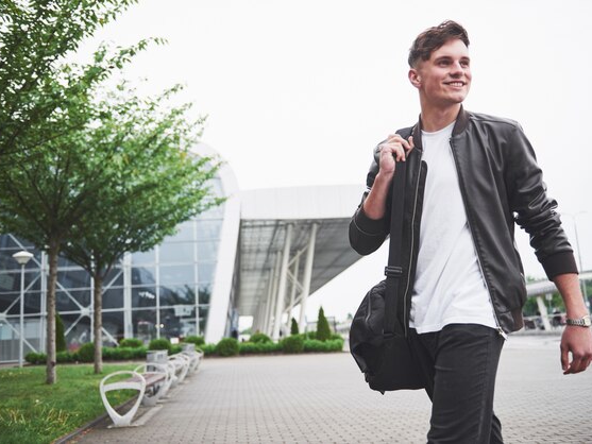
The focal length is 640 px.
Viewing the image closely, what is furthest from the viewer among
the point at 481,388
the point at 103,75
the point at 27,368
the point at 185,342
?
the point at 185,342

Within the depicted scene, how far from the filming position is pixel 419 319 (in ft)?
7.10

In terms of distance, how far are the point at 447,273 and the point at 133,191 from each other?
12626 millimetres

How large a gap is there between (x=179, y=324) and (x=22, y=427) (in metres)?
24.0

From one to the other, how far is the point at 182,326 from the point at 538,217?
98.1ft

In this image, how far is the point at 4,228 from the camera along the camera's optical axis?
50.9 feet

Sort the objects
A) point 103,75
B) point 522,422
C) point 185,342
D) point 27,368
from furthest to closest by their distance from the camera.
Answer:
point 185,342 > point 27,368 > point 103,75 > point 522,422

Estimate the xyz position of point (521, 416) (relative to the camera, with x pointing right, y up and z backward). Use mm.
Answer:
(2671, -2312, -7594)

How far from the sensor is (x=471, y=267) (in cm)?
211

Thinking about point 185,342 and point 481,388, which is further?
point 185,342

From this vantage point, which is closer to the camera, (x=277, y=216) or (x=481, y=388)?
(x=481, y=388)

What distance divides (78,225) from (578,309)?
536 inches

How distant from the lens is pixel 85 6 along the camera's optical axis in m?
8.02

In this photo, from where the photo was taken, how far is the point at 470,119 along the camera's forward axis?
7.77ft

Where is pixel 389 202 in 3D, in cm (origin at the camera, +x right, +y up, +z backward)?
(35, 7, -242)

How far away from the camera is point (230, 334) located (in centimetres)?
3646

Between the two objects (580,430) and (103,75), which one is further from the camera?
(103,75)

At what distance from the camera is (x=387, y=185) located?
2348 mm

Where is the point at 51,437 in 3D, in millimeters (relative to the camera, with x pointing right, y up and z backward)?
(-2628, -2314, -6918)

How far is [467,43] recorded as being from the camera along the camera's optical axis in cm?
235

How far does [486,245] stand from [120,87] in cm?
1263

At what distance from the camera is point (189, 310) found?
102 ft

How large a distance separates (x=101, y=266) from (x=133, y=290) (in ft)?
46.1
